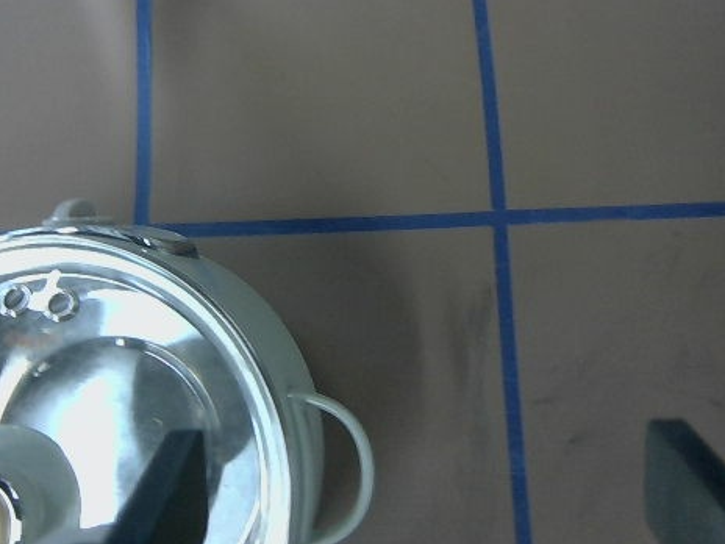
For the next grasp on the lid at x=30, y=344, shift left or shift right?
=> left
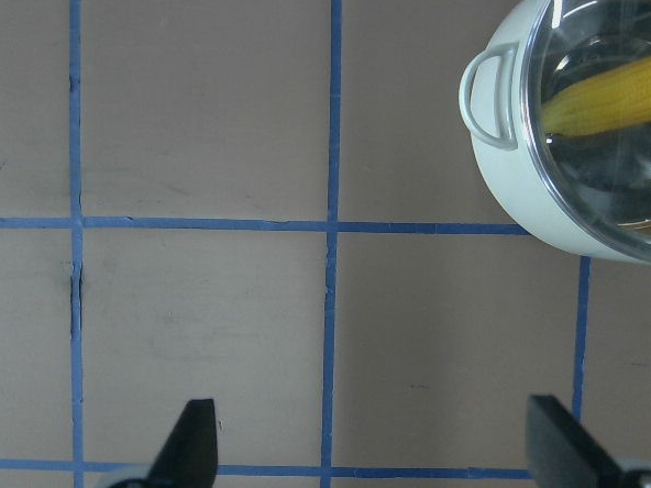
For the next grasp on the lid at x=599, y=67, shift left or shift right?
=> right
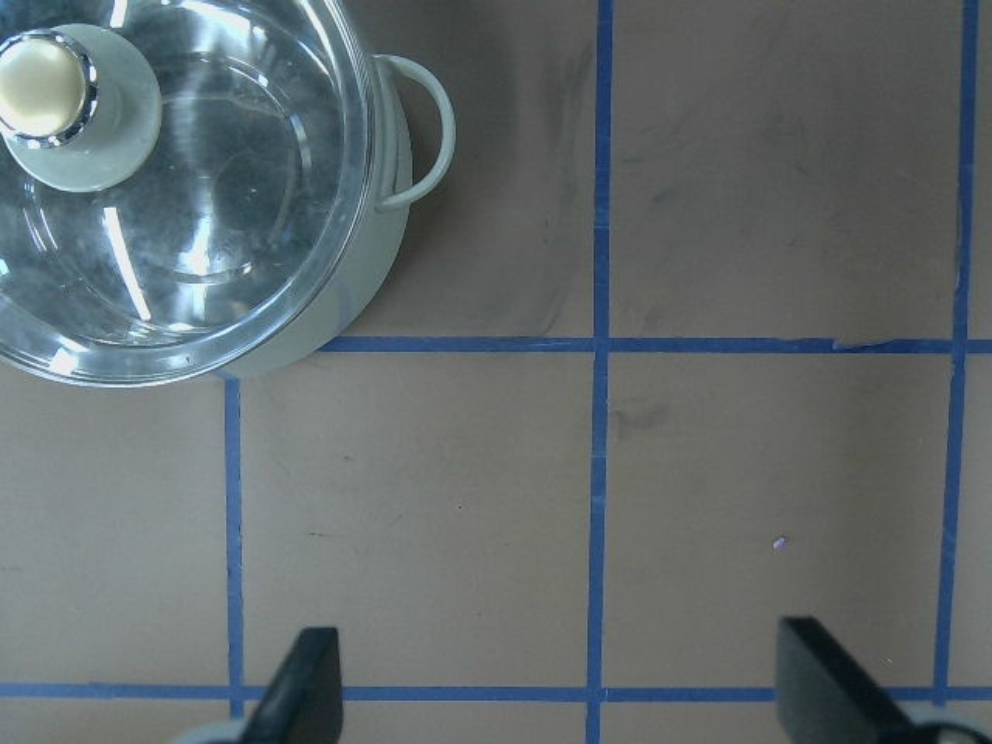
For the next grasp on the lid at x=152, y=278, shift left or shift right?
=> left
